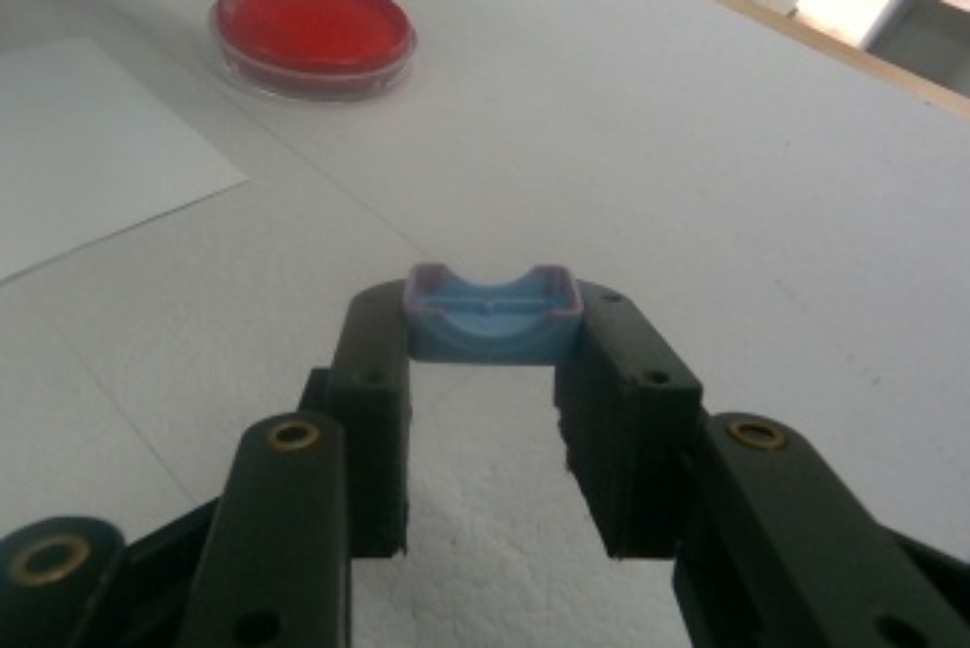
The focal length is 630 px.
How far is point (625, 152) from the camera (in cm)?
24.5
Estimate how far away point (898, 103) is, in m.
0.318
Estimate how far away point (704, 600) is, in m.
0.061
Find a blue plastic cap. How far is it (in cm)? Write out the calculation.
Location: (492, 315)
Edges: (408, 315), (579, 315)
Size in pixels = 579 - 408 = 171 px
True size ≈ 2.2 cm
Distance = focal length · true size / size in pixels = 630 · 2.2 / 171 = 8.1 cm
